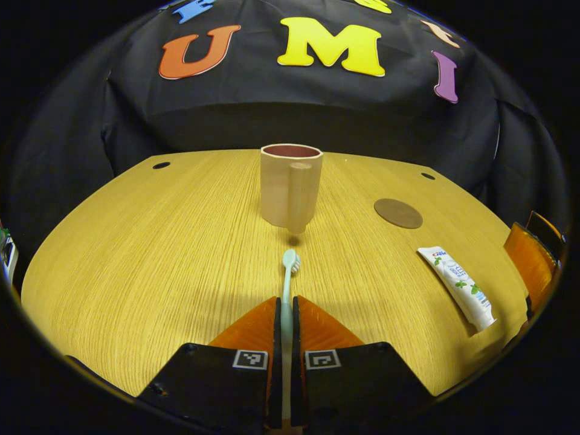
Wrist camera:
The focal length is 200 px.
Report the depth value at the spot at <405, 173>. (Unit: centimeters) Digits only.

47.8

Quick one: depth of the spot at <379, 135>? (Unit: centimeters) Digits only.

53.3

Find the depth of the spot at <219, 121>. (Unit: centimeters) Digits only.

49.8

